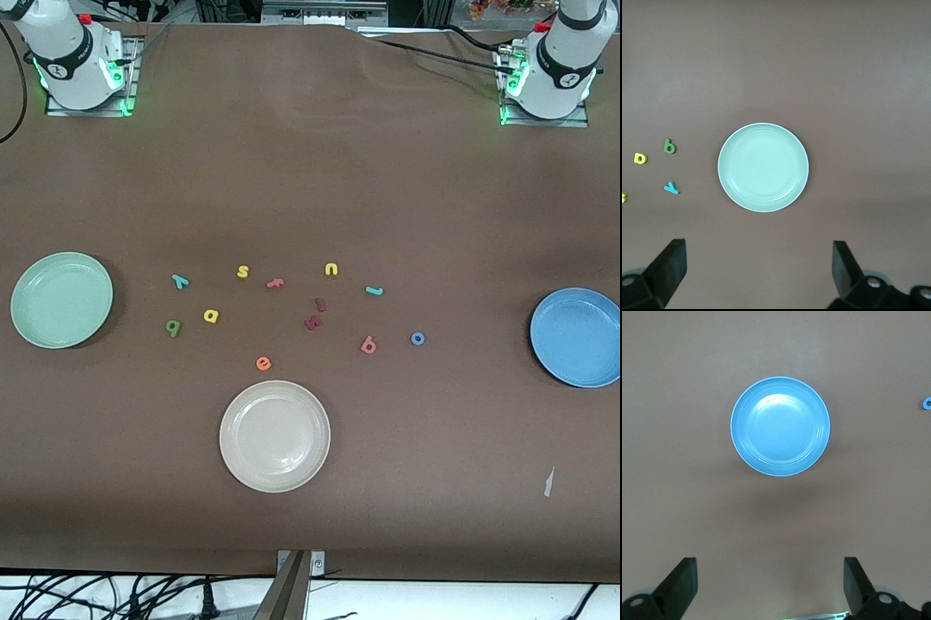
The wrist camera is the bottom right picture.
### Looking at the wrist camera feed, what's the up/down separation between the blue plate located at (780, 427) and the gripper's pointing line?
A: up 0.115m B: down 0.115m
A

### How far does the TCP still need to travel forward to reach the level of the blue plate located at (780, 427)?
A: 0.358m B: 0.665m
A

